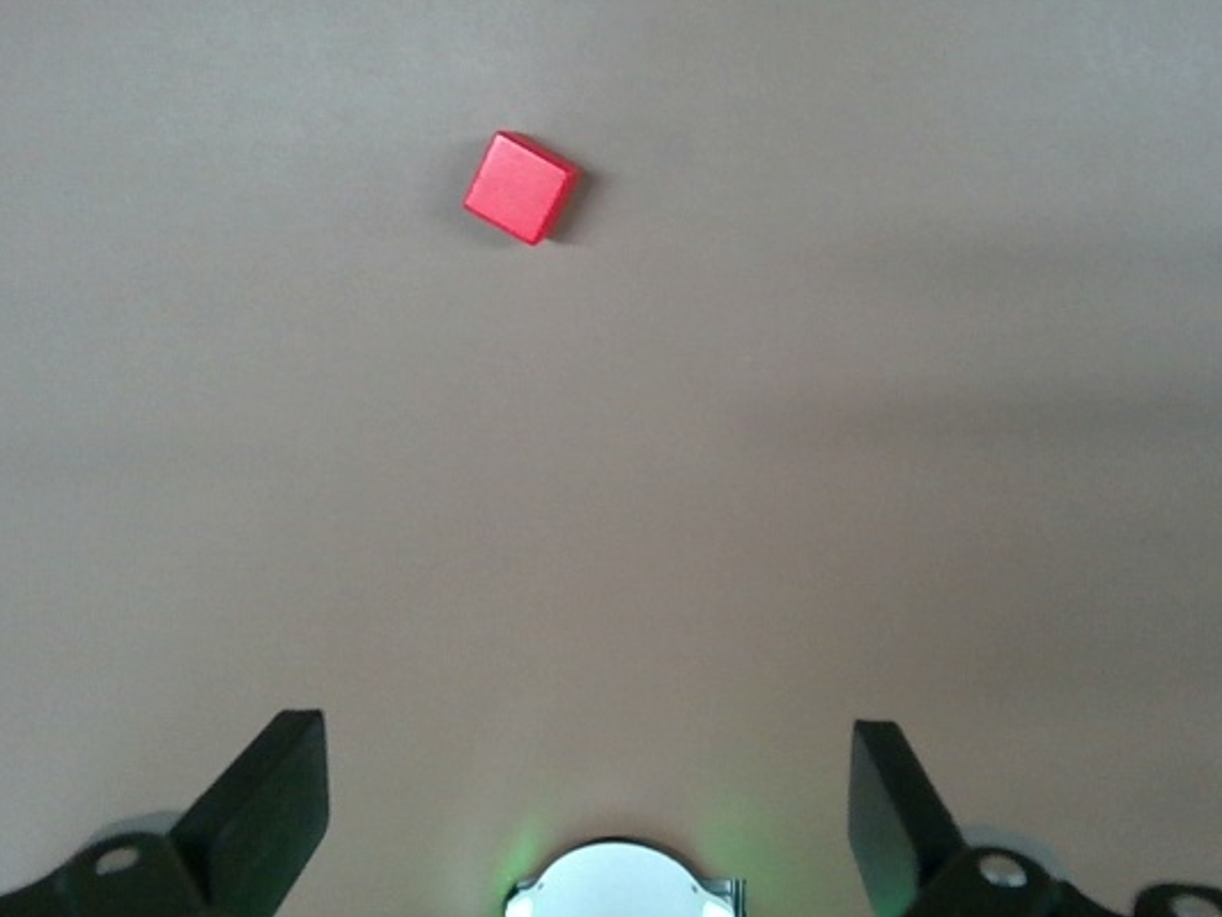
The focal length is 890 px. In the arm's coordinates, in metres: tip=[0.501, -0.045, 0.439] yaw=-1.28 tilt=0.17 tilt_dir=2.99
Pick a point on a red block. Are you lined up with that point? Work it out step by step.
Red block: at (524, 185)
Spot straight below the gripper: (680, 367)
Gap right in the image ≈ -0.087 m
Gap up in the image ≈ 0.118 m
Image right, in the arm's axes = (cos(yaw), sin(yaw)) = (cos(-1.28), sin(-1.28)) = (0.287, -0.958)
Image up, in the arm's axes = (-sin(yaw), cos(yaw)) = (0.958, 0.287)
Move = gap right × image right + gap up × image up = -0.087 × (0.287, -0.958) + 0.118 × (0.958, 0.287) = (0.088, 0.117) m
Goal = tip + move = (0.501, -0.045) + (0.088, 0.117) = (0.589, 0.072) m
Length of the move = √(0.088² + 0.117²) = 0.146 m
Lined up (within 0.02 m)? 0.146 ≥ 0.02, so no
